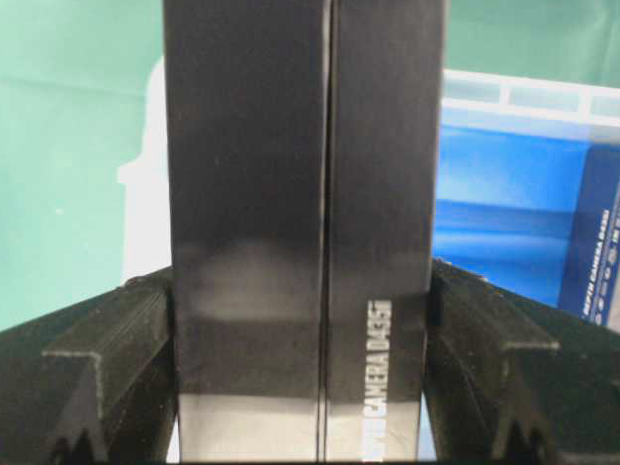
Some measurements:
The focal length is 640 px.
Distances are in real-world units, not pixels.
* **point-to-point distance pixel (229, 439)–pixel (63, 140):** 18.7 inches
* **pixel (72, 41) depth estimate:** 20.7 inches
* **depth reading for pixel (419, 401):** 4.9 inches
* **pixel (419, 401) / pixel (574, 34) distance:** 17.9 inches
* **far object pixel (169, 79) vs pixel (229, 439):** pixel (229, 439)
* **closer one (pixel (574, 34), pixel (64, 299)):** pixel (574, 34)
